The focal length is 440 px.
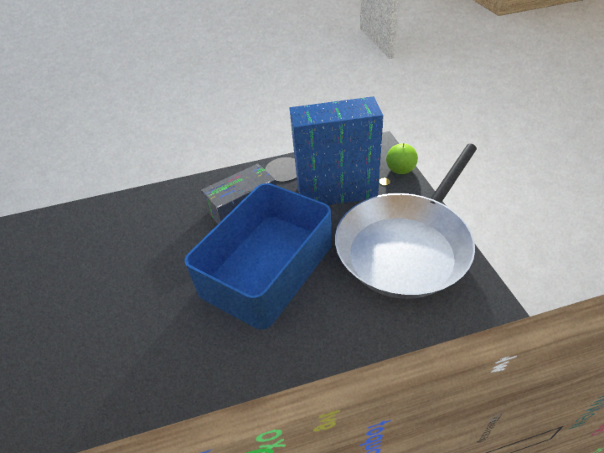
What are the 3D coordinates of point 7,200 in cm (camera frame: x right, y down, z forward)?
(-136.5, -12.1, 207.4)

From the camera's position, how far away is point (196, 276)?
71.7 cm

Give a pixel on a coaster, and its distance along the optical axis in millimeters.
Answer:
[282,169], 1003 millimeters

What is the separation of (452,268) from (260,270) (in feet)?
1.120

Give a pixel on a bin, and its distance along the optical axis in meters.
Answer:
[261, 254], 0.829 meters

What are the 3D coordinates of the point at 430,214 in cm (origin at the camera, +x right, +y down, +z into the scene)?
(24.5, -2.3, 84.3)

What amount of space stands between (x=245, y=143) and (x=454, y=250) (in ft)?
5.367

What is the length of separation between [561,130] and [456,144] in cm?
52.9

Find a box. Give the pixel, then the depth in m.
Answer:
[338,149], 0.818 m

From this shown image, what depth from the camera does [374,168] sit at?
86.1 centimetres

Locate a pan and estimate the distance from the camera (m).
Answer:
(407, 240), 0.825 m

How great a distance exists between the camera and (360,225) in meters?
0.850

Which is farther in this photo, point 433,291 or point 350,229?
point 350,229

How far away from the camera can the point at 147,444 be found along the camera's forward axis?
0.795 ft

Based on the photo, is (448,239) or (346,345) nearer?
(346,345)

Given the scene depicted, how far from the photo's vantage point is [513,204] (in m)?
1.813

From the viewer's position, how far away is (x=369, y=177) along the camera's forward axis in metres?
0.875

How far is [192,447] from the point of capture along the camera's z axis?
0.239 m

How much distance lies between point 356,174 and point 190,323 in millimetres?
414

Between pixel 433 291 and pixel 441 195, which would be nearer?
pixel 433 291

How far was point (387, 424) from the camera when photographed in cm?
28.6
